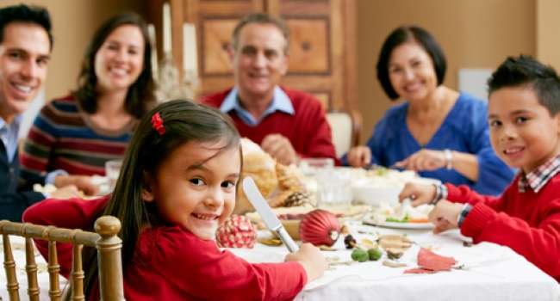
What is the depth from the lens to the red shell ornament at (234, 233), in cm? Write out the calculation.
Edge pixels: (216, 232), (256, 232)
True size parallel to the image plane ≈ 7.5 cm
Size in pixels = 256 - 216 = 40 px
Focal length ≈ 760 px
Distance = focal length * true size / size in pixels = 760 * 7.5 / 40 = 142.5 cm
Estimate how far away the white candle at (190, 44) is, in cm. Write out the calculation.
Edge pixels: (188, 22), (190, 71)
True size parallel to the image plane ≈ 21.6 cm
Size in pixels = sqrt((190 - 188)^2 + (71 - 22)^2) = 49 px
Distance = focal length * true size / size in pixels = 760 * 21.6 / 49 = 335.0 cm
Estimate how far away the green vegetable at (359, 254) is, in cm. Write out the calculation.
Edge pixels: (350, 255), (369, 255)
True size parallel to the image plane ≈ 3.1 cm
Size in pixels = 369 - 350 = 19 px
Distance = focal length * true size / size in pixels = 760 * 3.1 / 19 = 124.0 cm
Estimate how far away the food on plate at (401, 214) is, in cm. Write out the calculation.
Edge pixels: (363, 216), (427, 216)
True size parallel to the image plane ≈ 14.3 cm
Size in pixels = 427 - 363 = 64 px
Distance = focal length * true size / size in pixels = 760 * 14.3 / 64 = 169.8 cm
